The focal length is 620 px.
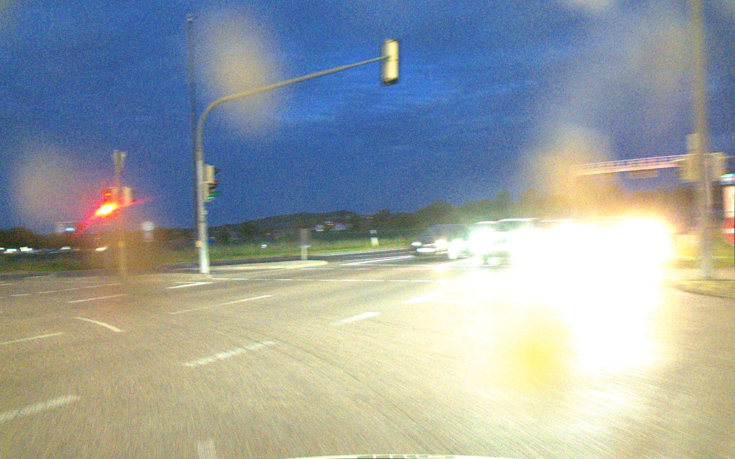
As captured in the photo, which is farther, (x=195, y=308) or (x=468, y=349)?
(x=195, y=308)

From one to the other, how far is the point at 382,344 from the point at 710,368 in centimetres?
382

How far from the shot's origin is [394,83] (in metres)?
18.6

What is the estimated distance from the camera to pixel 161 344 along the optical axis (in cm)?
860

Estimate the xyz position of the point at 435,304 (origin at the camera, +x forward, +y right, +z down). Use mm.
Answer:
(11994, 1198, 1463)

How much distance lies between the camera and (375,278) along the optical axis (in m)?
17.9

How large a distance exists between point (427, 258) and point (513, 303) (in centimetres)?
1554

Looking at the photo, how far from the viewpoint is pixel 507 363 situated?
6869 mm

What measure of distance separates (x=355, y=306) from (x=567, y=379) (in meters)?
6.37

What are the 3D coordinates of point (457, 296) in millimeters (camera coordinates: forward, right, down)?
(13217, 1791, 1437)

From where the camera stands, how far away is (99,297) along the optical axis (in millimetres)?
14852

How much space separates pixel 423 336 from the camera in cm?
865

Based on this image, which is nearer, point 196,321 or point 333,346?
point 333,346

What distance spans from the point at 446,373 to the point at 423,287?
867 centimetres

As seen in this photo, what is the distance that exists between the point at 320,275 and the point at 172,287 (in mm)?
4464

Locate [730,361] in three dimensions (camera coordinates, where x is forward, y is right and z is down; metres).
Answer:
(6.60, 3.82, 1.39)

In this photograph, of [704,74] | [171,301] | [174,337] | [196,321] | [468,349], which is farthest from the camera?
[704,74]

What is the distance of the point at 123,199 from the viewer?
2078cm

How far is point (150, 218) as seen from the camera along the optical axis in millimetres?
36918

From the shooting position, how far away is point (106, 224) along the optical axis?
95.3 feet

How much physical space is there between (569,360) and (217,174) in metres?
15.8

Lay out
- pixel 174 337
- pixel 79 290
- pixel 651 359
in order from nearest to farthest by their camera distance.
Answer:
pixel 651 359 < pixel 174 337 < pixel 79 290

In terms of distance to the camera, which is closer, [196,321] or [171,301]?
[196,321]
